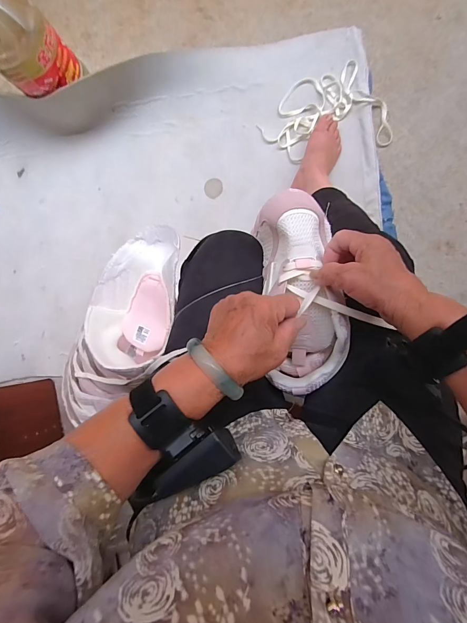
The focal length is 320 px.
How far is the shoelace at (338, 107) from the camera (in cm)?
75.7
